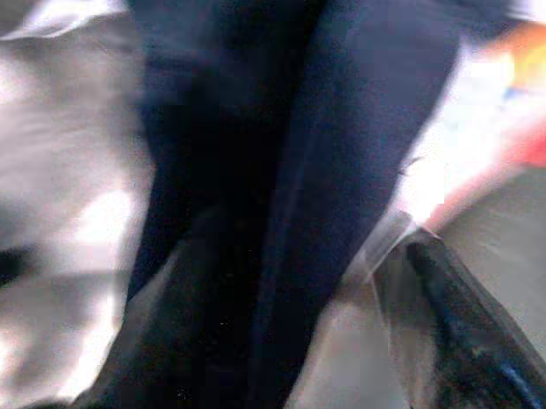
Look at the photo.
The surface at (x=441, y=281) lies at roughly 0.07 m from the camera.
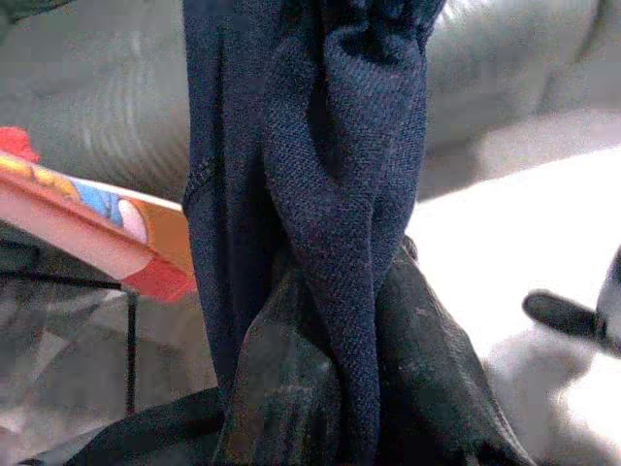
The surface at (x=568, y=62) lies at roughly 0.59 m from the camera.
